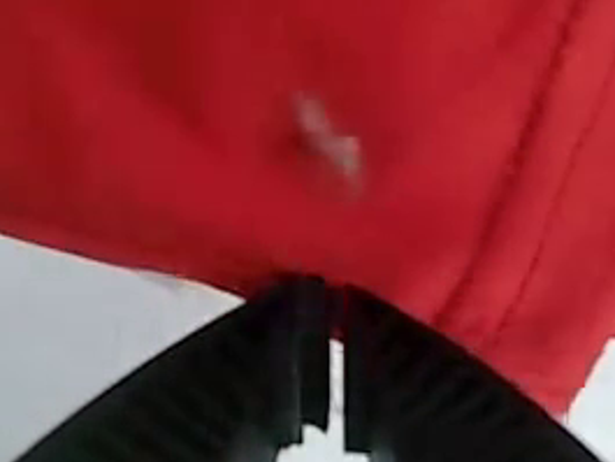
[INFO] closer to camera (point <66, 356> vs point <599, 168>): point <599, 168>
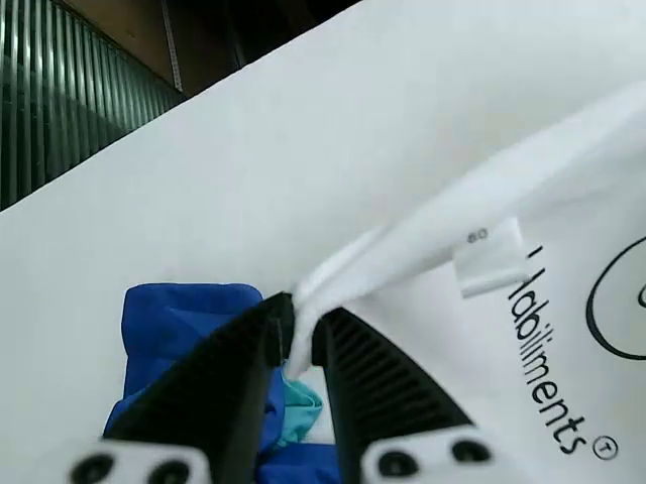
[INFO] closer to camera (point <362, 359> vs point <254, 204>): point <362, 359>
